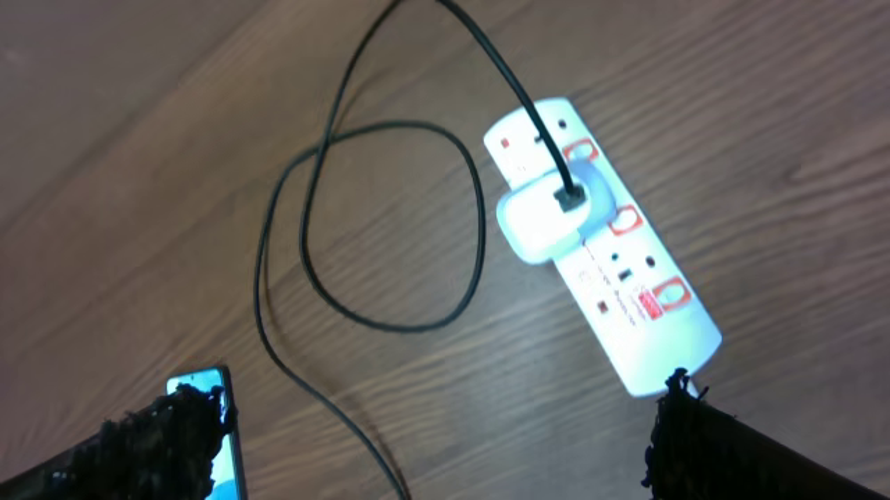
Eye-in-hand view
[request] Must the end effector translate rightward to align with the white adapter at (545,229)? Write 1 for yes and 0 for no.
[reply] 1
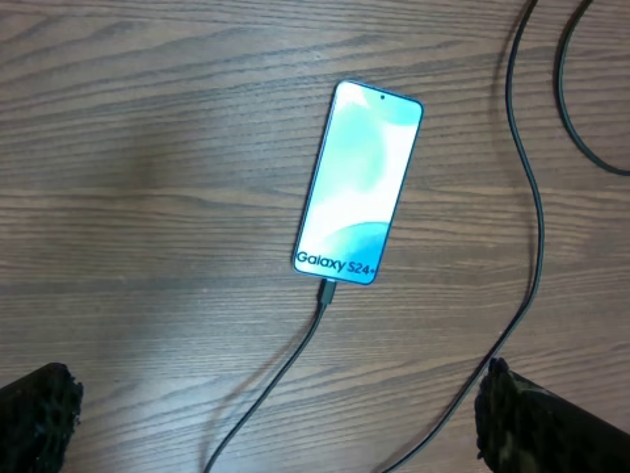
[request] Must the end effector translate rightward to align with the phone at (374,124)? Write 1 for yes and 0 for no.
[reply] 1
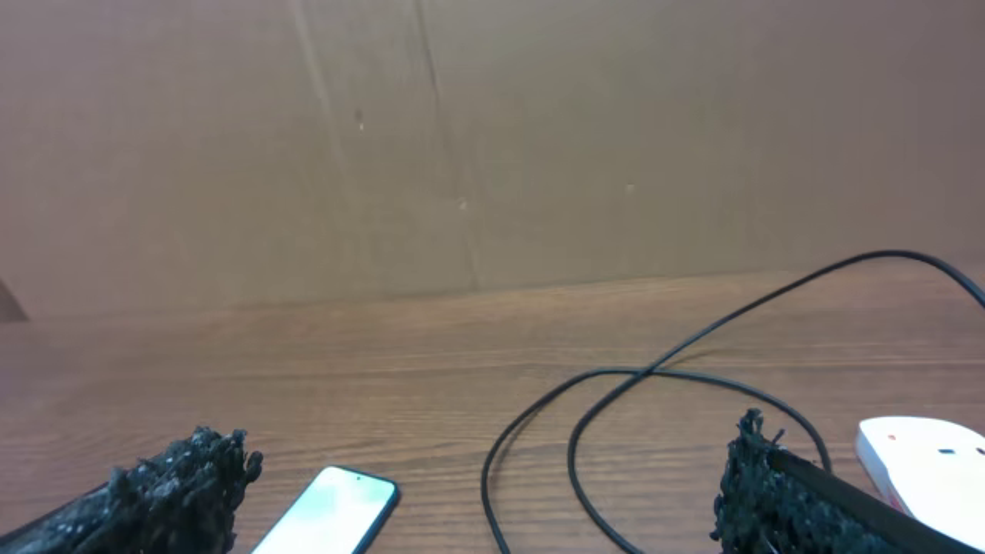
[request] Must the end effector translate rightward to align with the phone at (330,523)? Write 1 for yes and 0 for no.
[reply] 0
